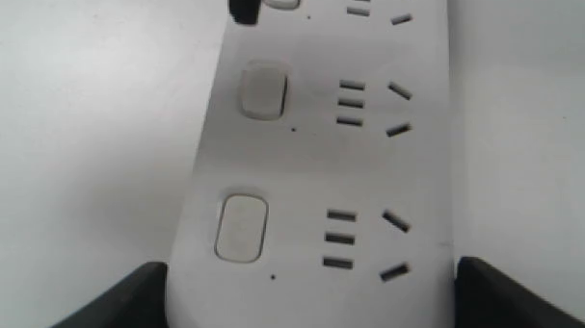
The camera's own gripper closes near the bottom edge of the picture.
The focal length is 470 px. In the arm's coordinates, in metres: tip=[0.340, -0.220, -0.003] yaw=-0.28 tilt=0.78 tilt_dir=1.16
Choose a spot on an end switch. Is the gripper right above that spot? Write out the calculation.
End switch: pixel (241, 228)
Where the gripper would land: (313, 313)
Offset right in the picture ≈ -0.019 m
Offset up in the picture ≈ 0.019 m
Picture right, in the arm's axes = (cos(yaw), sin(yaw)) = (cos(-0.28), sin(-0.28)) = (0.961, -0.276)
Picture up, in the arm's axes = (-sin(yaw), cos(yaw)) = (0.276, 0.961)
Move = offset right · picture right + offset up · picture up = -0.019 · (0.961, -0.276) + 0.019 · (0.276, 0.961) = (-0.013, 0.024) m
Goal = tip + move = (0.340, -0.220) + (-0.013, 0.024) = (0.327, -0.196) m
Length of the move = √((-0.013)² + 0.024²) = 0.027 m
Lined up (within 0.02 m)? 0.027 ≥ 0.02, so no
